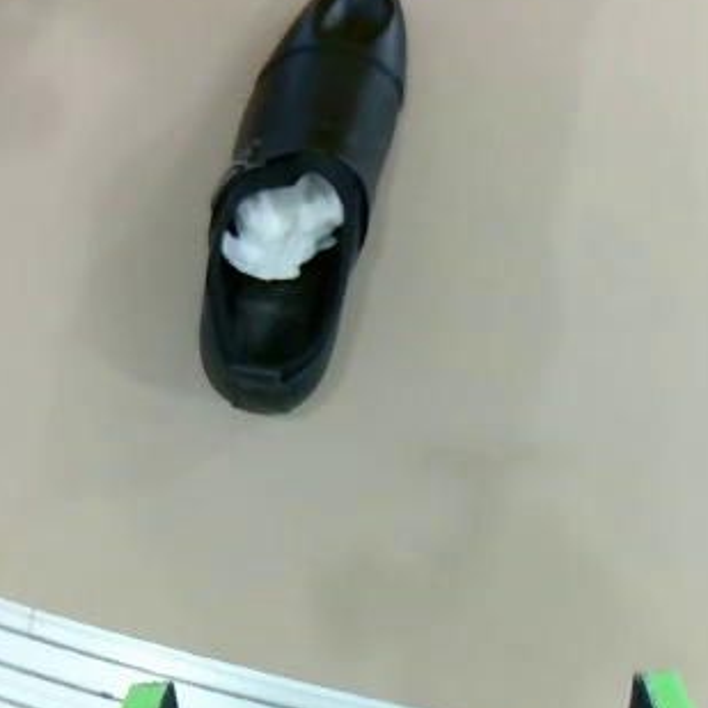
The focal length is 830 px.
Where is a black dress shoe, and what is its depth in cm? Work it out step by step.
Pixel: (326, 104)
Edges: (232, 169), (370, 210)
Span in the image = √((370 − 232)² + (210 − 169)²) = 144 px
Real span ≈ 7.3 cm
Depth = focal length × real span / span in the image = 830 × 7.3 / 144 = 42.1 cm
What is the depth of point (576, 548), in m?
0.501
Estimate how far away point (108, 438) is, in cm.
47.2
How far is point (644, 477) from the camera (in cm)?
50.3
